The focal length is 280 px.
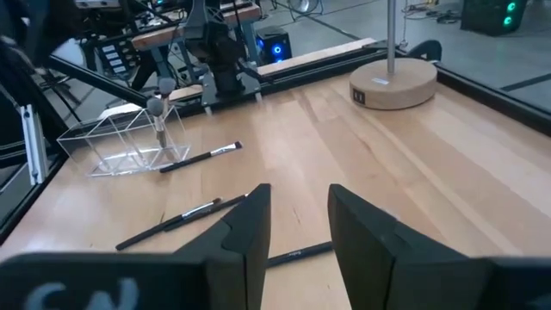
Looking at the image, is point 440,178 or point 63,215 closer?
point 440,178

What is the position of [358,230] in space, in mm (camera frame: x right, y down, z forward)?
(24, 21, 78)

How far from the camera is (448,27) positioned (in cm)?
297.3

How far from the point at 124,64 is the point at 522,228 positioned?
200.4cm

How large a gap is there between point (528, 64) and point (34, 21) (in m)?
2.841

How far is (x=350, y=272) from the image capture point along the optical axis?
0.084 meters

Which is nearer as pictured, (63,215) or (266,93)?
(63,215)

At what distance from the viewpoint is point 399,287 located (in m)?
0.059

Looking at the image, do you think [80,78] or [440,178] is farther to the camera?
[80,78]

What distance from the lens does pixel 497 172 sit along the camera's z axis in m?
0.304

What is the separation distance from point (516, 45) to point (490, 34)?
300 millimetres

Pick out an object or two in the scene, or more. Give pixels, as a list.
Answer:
- clear cup [130,139]

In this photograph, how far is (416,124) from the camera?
406mm

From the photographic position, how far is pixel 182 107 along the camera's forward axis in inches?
23.18

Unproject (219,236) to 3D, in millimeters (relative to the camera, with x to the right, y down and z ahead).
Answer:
(-13, 19, 66)

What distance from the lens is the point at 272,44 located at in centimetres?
252.2

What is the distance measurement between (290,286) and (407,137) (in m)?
0.260

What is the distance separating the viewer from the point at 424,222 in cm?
27.5
